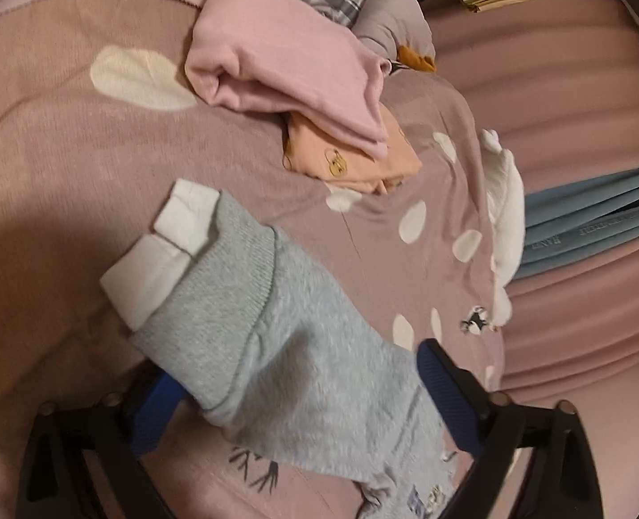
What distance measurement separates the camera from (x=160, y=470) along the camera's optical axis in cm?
7.2

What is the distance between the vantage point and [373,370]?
8.26 inches

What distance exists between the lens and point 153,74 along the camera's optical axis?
10.3 cm

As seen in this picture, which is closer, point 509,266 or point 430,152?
point 430,152

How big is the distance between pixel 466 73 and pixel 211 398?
1.462 m

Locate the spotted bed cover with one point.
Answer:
[63,152]

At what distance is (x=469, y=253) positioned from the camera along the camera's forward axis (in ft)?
1.593

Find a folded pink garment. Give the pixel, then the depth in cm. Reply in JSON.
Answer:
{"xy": [292, 66], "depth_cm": 15.7}

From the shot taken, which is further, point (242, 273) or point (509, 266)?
point (509, 266)

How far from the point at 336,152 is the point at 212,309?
0.561 ft

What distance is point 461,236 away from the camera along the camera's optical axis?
46.5cm

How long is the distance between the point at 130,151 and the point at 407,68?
1.593 ft

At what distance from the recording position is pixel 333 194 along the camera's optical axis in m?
0.234

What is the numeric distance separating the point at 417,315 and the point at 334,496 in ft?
0.899

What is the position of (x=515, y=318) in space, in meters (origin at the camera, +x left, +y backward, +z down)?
(-1.053, -1.166, 0.307)

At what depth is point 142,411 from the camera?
59 millimetres

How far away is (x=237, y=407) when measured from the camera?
0.336 ft

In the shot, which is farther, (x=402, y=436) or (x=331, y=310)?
(x=402, y=436)

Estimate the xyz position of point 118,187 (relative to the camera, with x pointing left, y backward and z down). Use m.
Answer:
(0.082, -0.087, -0.030)
